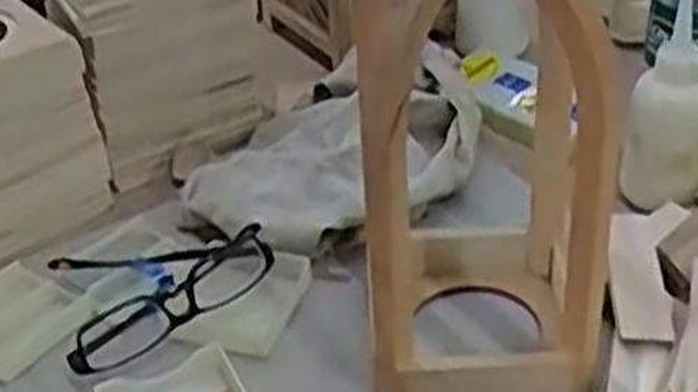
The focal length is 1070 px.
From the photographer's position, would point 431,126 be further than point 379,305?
Yes

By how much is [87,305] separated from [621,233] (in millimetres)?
319

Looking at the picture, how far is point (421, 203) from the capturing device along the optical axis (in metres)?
0.698

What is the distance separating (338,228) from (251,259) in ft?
0.201

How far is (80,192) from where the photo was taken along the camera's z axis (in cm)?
74.1

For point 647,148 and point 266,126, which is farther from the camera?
point 266,126

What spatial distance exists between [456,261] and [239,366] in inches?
6.15

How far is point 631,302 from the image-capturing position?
23.52 inches

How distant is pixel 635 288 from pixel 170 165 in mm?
347

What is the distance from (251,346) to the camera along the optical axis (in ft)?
2.038

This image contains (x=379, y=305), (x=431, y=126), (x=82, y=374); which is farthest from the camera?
(x=431, y=126)

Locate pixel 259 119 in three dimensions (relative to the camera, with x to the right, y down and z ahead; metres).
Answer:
(-0.068, -0.059, 0.816)

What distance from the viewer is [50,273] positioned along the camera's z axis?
651mm

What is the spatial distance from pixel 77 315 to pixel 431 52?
32.5 cm

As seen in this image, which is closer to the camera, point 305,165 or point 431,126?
point 305,165

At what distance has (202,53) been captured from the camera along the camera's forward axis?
78.1 cm

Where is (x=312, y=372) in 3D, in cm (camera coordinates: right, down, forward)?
(-2.0, 9.9, 60.4)

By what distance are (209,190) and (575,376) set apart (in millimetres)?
273

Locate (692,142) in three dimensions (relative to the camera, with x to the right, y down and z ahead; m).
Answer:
(0.226, -0.035, 0.694)

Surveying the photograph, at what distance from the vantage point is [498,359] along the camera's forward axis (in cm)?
57.6

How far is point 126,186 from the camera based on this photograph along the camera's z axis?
2.502ft

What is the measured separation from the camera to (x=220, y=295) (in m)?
0.638

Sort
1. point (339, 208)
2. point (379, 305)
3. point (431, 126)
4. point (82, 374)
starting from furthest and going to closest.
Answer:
point (431, 126), point (339, 208), point (82, 374), point (379, 305)
